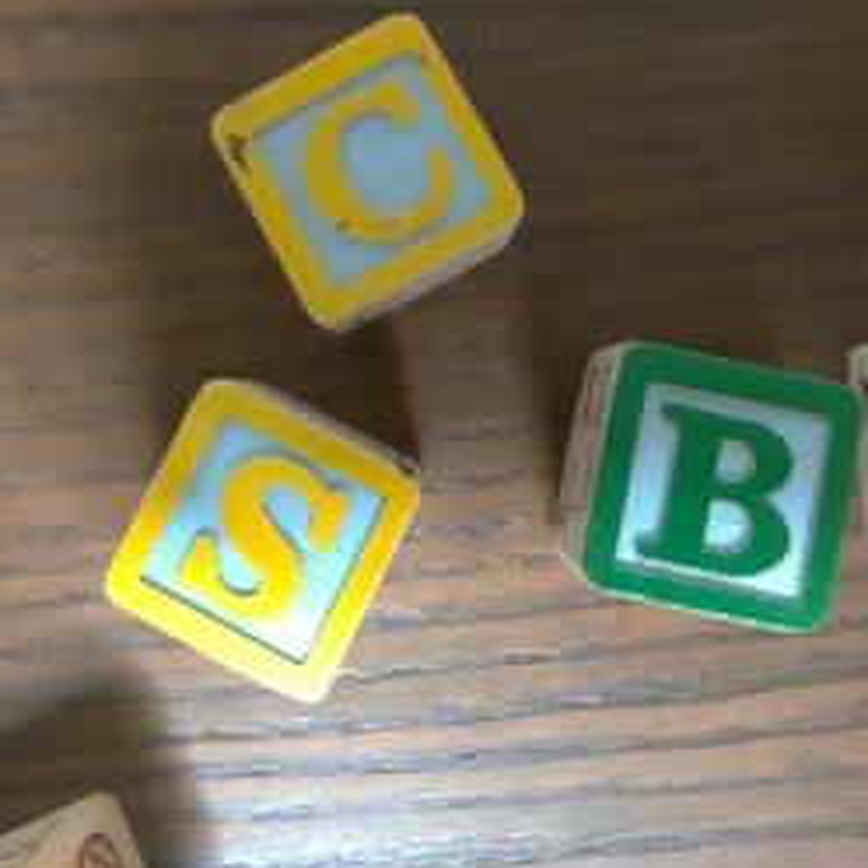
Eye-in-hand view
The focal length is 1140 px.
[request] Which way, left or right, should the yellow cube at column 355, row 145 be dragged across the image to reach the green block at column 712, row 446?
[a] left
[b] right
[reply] [b]
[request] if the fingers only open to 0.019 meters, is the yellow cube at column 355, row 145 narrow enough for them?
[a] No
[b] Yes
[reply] [a]
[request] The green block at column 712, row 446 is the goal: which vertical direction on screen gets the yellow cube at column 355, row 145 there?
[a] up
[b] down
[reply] [b]
